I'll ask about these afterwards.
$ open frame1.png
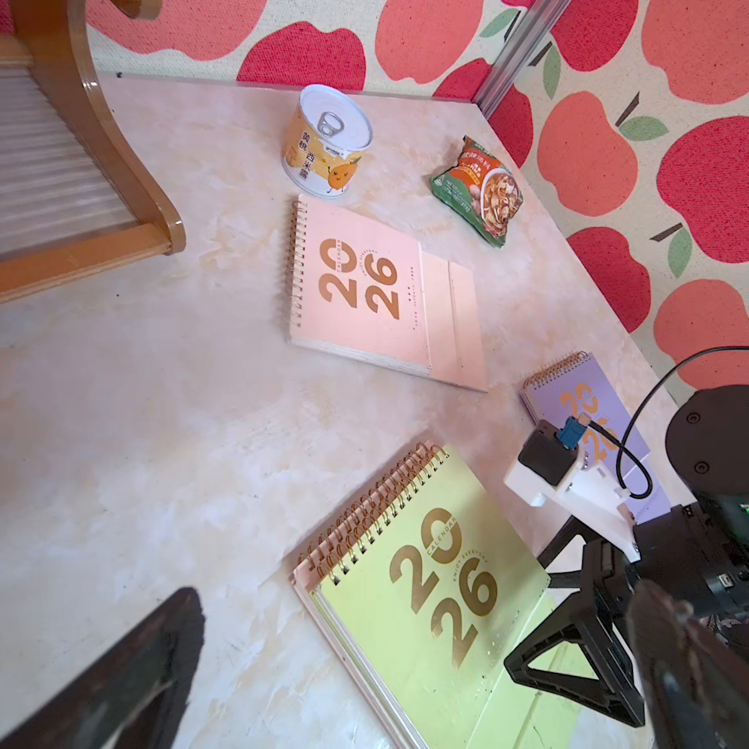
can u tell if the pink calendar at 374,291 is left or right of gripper left
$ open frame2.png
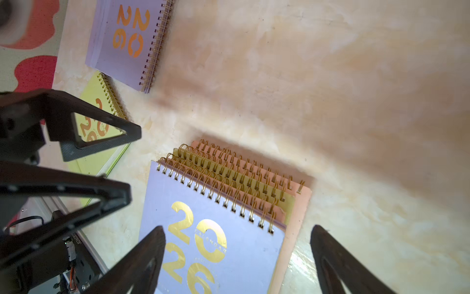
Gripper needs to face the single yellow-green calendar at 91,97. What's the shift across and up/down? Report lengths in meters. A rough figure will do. left: 0.28 metres / up: 0.02 metres
